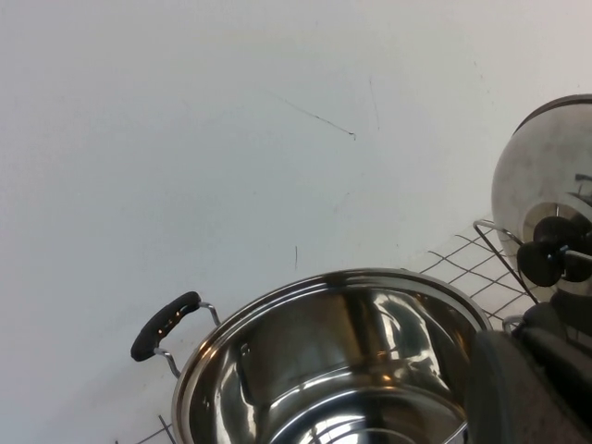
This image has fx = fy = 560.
Depth estimate for the surface at (336, 19), please. (Unit: mm) A rough figure will do.
Approx. 611 millimetres.
Depth estimate for the surface at (140, 111), please. (Unit: mm) A rough figure will do.
Approx. 535 millimetres.
Depth estimate for the surface at (65, 80), please. (Unit: mm) A rough figure will do.
Approx. 499 millimetres.
Depth estimate for the surface at (371, 417), please. (Unit: mm) A rough figure will do.
Approx. 532 millimetres.
Depth estimate for the surface at (487, 253), please. (Unit: mm) A rough figure will do.
Approx. 755 millimetres.
Depth estimate for the surface at (525, 34), please. (Unit: mm) A rough figure will do.
Approx. 768 millimetres.
Give me the depth of the surface at (418, 400). (Unit: mm) A rough figure will do.
Approx. 516 millimetres.
